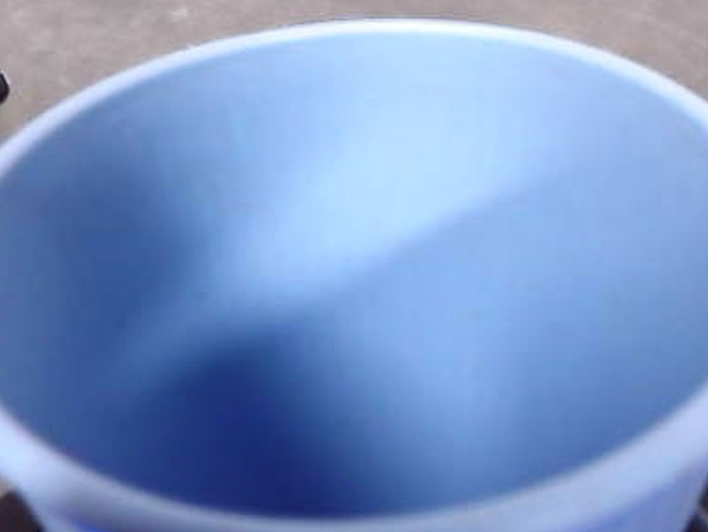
How far away from the viewer does pixel x=288, y=529 sit? 2.4 in
Can you tell how far pixel x=333, y=352 is from the camera? 5.5 in
I want to know how far pixel x=125, y=438 is from the camera. 4.6 in
Taking pixel x=534, y=133 as the closer one, how much farther is pixel x=446, y=439? 1.2 in
How far back from the lens is pixel x=649, y=302? 4.1 in
